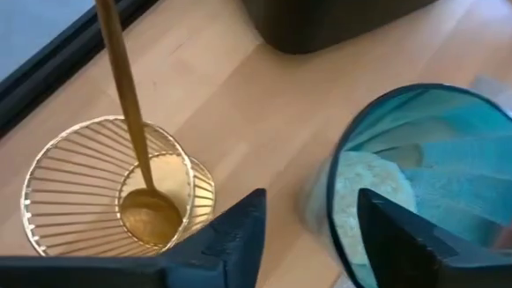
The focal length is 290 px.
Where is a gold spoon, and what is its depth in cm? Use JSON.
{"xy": [150, 213], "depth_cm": 21.5}
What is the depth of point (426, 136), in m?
0.15
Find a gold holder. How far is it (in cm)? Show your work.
Location: (83, 177)
Endpoints: (24, 186), (213, 186)
Size in pixels = 213 − 24 = 189 px
Actual size ≈ 14.7 cm
Depth = focal length × actual size ÷ size in pixels = 290 × 14.7 ÷ 189 = 22.6 cm
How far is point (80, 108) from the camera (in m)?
0.24
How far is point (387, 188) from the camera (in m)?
0.18
